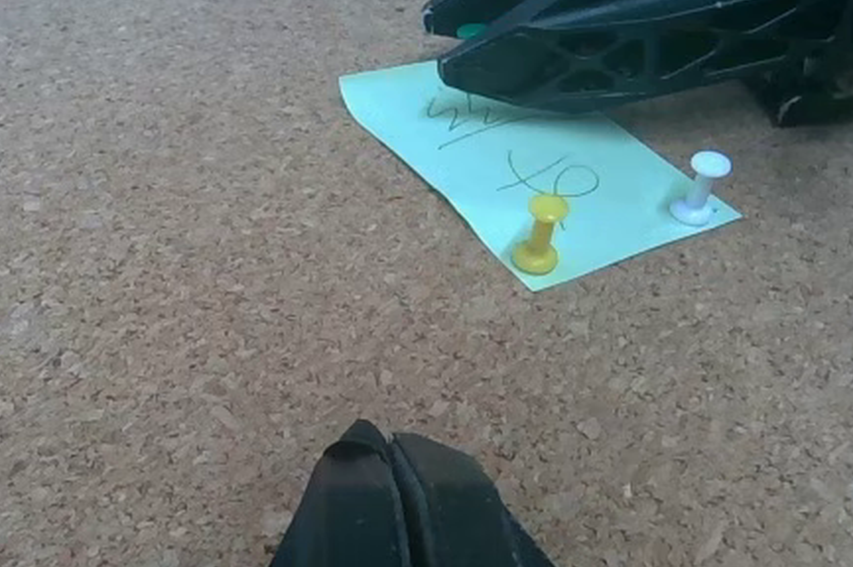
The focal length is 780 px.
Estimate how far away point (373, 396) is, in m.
0.12
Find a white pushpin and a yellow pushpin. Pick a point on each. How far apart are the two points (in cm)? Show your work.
White pushpin: pixel (692, 209), depth ≈ 14.7 cm
Yellow pushpin: pixel (534, 256), depth ≈ 13.5 cm
Offset in the image plane ≈ 3.5 cm
Depth offset = 14.7 - 13.5 = 1.2 cm
Straight-line distance = √(offset in the image plane² + depth offset²) = √(3.5² + 1.2²) = 3.7 cm
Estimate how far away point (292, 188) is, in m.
0.15
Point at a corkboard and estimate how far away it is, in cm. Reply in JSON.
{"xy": [62, 262], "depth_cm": 13.4}
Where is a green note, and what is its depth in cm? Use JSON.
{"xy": [487, 154], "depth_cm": 15.9}
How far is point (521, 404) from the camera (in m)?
0.12
